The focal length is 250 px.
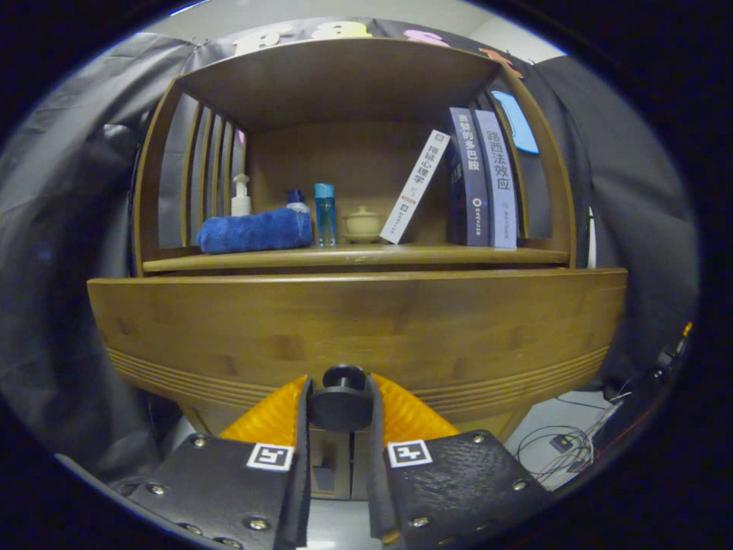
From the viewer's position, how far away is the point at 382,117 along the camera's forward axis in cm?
53.8

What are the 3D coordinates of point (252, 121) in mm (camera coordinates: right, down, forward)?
(-277, -465, 477)

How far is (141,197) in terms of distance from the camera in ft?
0.74

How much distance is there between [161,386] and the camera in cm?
16.6

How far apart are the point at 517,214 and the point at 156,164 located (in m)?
0.59

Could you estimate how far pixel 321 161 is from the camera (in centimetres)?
58.5

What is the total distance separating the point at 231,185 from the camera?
1.635ft

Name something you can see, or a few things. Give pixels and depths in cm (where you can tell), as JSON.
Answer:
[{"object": "rolled blue towel", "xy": [255, 231], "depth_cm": 34.8}, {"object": "little tan lidded pot", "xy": [363, 225], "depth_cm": 50.8}, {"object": "small clear-blue bottle", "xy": [325, 215]}, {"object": "white pump bottle", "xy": [241, 195], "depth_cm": 50.0}, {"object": "countertop", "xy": [350, 260], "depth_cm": 24.5}]

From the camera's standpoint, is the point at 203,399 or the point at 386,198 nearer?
the point at 203,399

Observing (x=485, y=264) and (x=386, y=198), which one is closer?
(x=485, y=264)

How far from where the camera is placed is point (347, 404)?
0.12m

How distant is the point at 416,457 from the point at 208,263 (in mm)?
285

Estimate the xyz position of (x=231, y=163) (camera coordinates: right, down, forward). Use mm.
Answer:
(-316, -318, 485)

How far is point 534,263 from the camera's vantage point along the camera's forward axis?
0.26m

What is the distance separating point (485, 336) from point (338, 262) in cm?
15.5

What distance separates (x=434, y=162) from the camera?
1.333 feet

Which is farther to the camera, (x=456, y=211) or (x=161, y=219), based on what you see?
(x=161, y=219)

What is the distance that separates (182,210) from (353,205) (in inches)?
15.85
